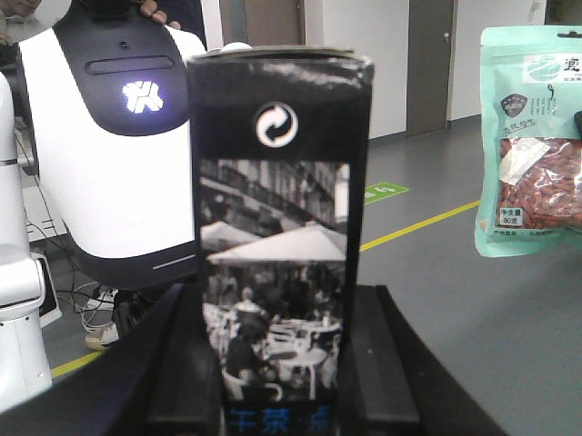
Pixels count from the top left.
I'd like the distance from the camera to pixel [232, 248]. 8.1 centimeters
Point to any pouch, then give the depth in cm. [531, 146], 33.4 centimeters
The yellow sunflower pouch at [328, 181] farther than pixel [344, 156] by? yellow sunflower pouch not found
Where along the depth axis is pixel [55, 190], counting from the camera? 67.0 centimeters
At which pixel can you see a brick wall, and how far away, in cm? no brick wall in this image
